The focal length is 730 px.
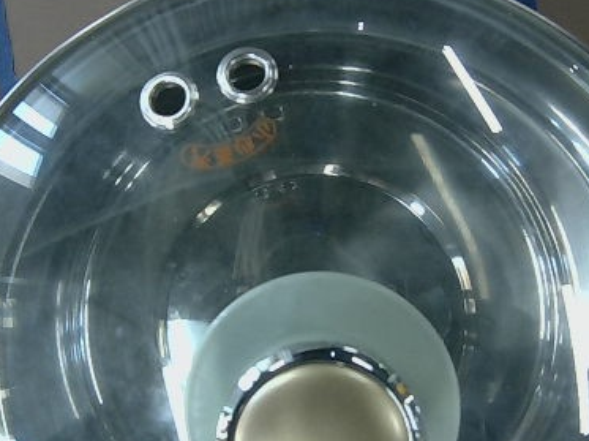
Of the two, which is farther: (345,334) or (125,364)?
(125,364)

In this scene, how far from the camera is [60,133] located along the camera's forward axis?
0.724 ft

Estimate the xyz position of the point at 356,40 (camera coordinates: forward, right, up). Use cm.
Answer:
(22.2, 1.9, 5.4)

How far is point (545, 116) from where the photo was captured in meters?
0.216

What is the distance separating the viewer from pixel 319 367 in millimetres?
152

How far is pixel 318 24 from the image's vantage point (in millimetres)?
218

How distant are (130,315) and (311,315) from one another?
0.120m

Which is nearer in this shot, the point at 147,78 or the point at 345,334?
the point at 345,334

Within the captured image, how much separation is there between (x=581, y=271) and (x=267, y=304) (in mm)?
118

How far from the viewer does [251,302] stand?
0.580 ft

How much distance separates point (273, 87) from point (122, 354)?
0.112 metres

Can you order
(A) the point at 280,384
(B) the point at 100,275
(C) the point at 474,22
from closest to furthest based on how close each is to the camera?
(A) the point at 280,384
(C) the point at 474,22
(B) the point at 100,275

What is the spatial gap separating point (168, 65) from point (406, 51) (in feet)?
0.236

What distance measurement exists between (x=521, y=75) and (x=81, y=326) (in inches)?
6.60

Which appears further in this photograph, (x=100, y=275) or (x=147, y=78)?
(x=100, y=275)

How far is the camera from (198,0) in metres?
0.211

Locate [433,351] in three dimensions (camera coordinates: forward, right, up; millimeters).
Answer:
(174, 33, -31)

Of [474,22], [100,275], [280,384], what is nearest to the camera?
[280,384]

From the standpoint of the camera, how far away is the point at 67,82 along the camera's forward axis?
213 millimetres

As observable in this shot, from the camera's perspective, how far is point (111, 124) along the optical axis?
0.748 feet

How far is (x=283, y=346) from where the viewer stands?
0.159 meters

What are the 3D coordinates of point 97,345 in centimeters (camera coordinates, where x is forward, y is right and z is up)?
(26.2, -7.1, -4.5)

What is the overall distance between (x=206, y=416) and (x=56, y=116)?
0.103 m
